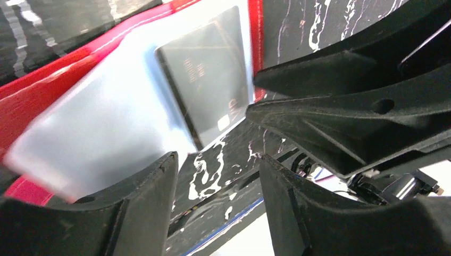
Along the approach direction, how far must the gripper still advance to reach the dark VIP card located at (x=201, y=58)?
around 1.2 inches

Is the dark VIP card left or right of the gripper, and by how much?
0.4 inches to the left

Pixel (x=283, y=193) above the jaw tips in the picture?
no

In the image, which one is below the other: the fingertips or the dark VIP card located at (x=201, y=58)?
the fingertips

